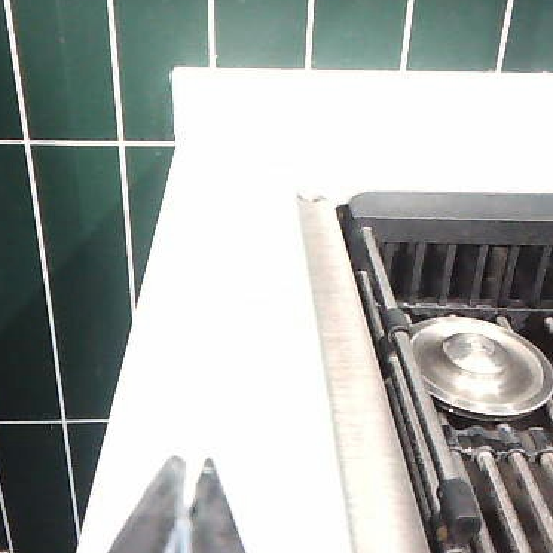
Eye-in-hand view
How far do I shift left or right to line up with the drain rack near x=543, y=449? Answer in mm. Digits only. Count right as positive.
152
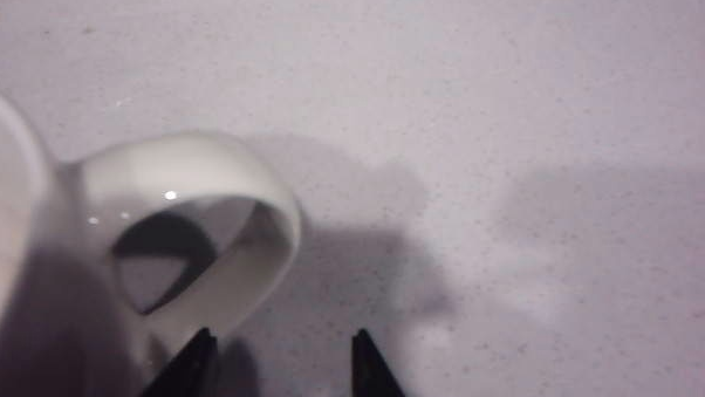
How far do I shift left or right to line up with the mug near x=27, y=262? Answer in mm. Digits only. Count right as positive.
-33
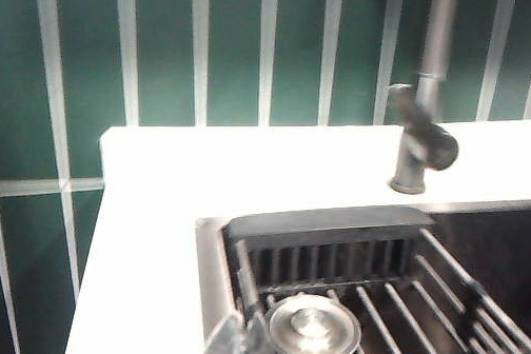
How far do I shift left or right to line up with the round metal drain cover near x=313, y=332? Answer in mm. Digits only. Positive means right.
26
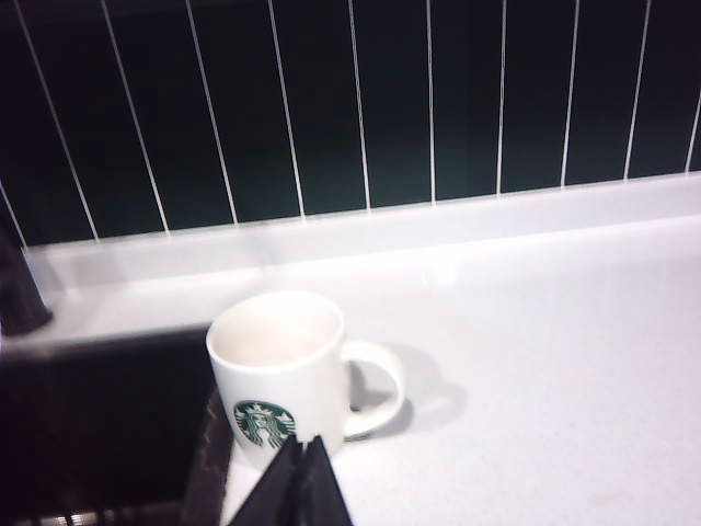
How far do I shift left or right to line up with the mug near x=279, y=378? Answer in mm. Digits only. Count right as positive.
-38
